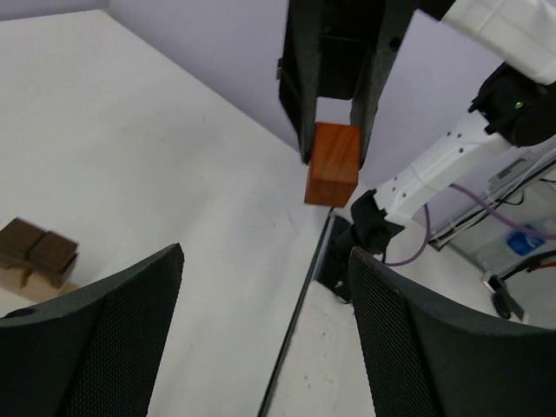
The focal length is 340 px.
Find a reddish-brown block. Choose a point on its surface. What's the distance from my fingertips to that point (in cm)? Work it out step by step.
Where the fingertips would meet: pixel (263, 251), depth ≈ 14.9 cm
Reddish-brown block: pixel (333, 177), depth ≈ 20.5 cm
Forward = object depth − fingertip depth = 20.5 − 14.9 = 5.6 cm
Right of the fingertips ≈ 4.0 cm
Down from the fingertips ≈ -3.8 cm
Straight-line distance = √(forward² + right² + down²) = √(5.6² + 4.0² + (-3.8)²) = 7.9 cm
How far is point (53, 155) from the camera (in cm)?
48.0
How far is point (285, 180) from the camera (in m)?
0.743
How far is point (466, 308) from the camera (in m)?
0.083
